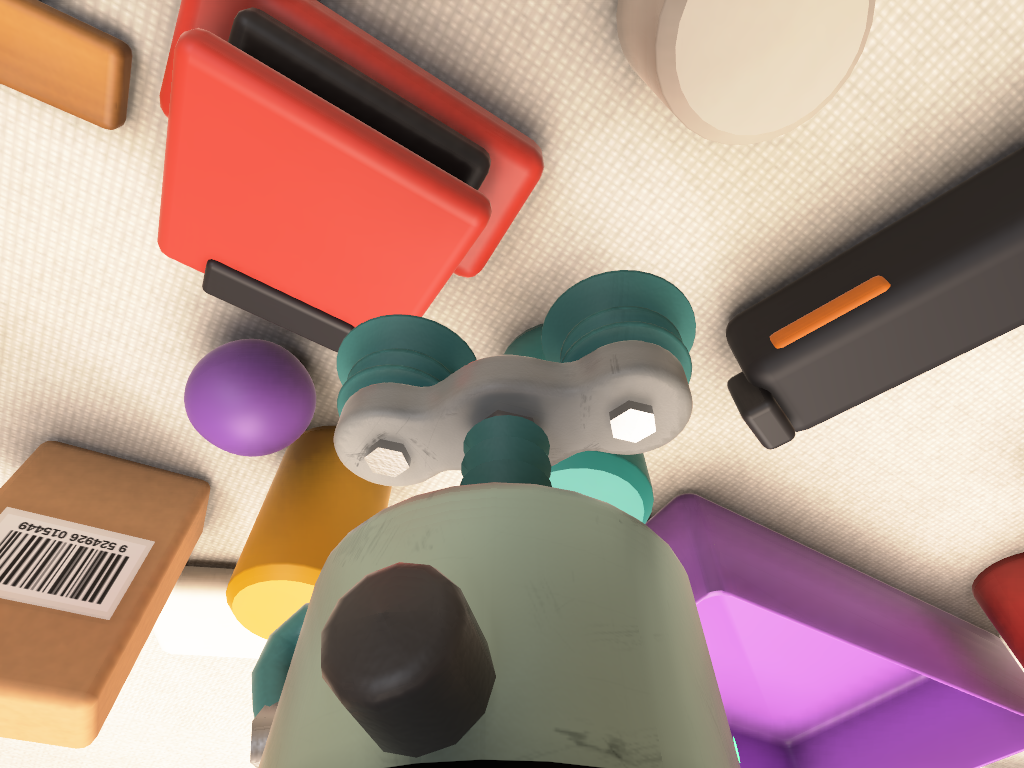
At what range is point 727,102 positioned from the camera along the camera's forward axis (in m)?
0.15

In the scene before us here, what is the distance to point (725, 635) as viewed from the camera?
1.470ft

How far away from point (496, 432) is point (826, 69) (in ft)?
0.42

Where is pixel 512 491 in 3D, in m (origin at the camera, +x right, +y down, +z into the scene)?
(0.000, 0.012, 0.068)

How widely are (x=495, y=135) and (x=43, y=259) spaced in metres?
0.21

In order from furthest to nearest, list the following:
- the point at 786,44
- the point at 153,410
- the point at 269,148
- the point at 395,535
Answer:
the point at 153,410, the point at 269,148, the point at 786,44, the point at 395,535

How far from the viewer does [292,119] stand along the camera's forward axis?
17.2cm

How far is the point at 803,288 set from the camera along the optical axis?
25.8 centimetres

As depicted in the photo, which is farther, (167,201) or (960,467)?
(960,467)

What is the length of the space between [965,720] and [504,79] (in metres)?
0.55

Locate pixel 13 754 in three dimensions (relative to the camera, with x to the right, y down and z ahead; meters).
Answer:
(-0.485, 0.360, 0.578)

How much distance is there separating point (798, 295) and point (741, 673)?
35.9cm

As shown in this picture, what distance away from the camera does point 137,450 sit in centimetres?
33.5

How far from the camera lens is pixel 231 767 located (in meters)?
0.60

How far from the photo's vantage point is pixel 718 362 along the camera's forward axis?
11.82 inches

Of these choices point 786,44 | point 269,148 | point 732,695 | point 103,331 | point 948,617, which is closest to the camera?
point 786,44

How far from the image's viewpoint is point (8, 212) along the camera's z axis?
0.25m

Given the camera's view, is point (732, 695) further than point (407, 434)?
Yes

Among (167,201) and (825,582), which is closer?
(167,201)

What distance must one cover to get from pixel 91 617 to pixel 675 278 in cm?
30.7

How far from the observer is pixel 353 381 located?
12.1 centimetres

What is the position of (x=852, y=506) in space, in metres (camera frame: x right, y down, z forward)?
(0.209, 0.075, 0.366)

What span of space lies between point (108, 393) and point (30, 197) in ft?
0.34
